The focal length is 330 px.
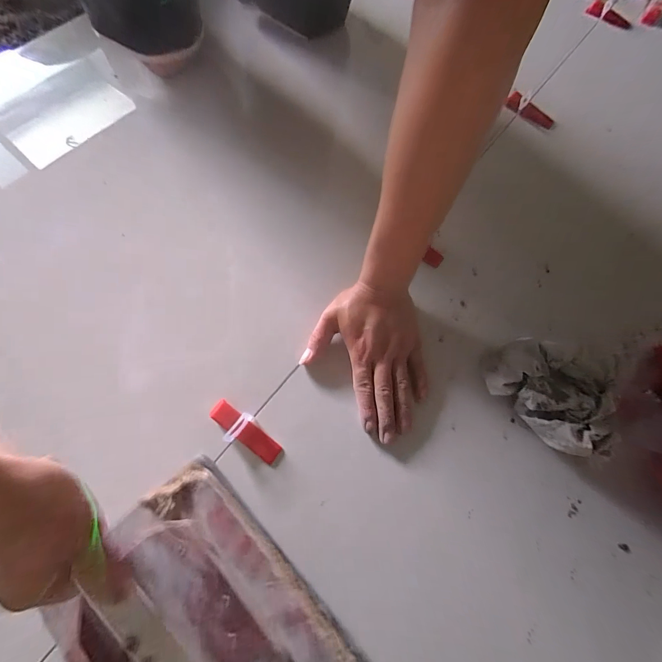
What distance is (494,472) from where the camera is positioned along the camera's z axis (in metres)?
0.338

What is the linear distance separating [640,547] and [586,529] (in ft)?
0.165

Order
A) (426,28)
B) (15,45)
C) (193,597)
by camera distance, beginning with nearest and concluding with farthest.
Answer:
(426,28), (193,597), (15,45)

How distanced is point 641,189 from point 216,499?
3.217 ft

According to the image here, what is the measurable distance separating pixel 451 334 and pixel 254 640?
0.335 metres

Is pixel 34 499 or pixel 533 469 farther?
pixel 533 469

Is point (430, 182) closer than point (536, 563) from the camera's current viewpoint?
Yes

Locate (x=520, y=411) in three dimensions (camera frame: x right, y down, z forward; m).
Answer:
(0.204, 0.087, 0.351)

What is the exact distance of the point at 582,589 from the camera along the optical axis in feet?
1.014

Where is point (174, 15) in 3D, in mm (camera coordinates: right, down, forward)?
(-237, -478, 495)

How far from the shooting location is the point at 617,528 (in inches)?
12.91

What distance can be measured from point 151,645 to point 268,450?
161 mm

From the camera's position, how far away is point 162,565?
0.844 feet

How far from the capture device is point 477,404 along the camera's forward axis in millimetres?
358

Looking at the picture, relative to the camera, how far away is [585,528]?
0.326 metres

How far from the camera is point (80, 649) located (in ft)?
0.806

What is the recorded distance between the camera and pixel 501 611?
0.995ft

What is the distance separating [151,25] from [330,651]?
78.6 centimetres

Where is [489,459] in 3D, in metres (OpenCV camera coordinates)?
(0.166, 0.134, 0.341)

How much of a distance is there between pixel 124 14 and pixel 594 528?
874mm

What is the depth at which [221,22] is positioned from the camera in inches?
22.90

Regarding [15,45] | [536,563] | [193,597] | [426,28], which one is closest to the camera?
[426,28]

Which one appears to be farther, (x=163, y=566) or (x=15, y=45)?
(x=15, y=45)
